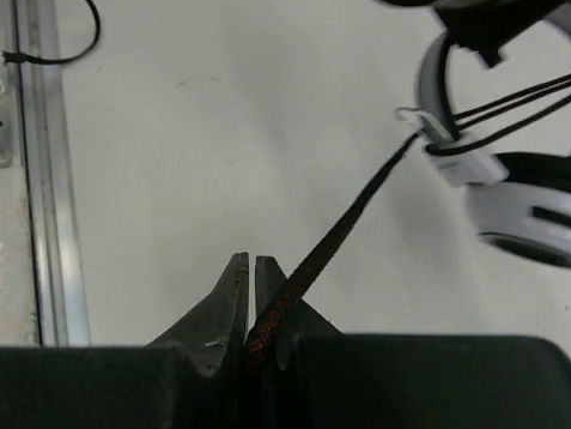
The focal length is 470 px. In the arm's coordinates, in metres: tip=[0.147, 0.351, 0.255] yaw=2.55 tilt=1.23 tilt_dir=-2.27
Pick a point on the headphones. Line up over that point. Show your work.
Headphones: at (558, 211)
Spot straight below the gripper: (164, 326)
Error right in the image ~ 0.213 m
Error up in the image ~ 0.052 m
Image right, in the arm's axes = (cos(yaw), sin(yaw)) = (cos(2.55), sin(2.55)) = (-0.830, 0.558)
Image up, in the arm's axes = (-sin(yaw), cos(yaw)) = (-0.558, -0.830)
Move = error right * image right + error up * image up = 0.213 * (-0.830, 0.558) + 0.052 * (-0.558, -0.830) = (-0.206, 0.076) m
Target = tip + move = (0.147, 0.351) + (-0.206, 0.076) = (-0.059, 0.427) m
Distance to move = sqrt((-0.206)**2 + 0.076**2) = 0.220 m
Lined up to begin with (within 0.02 m)? 0.220 >= 0.02, so no
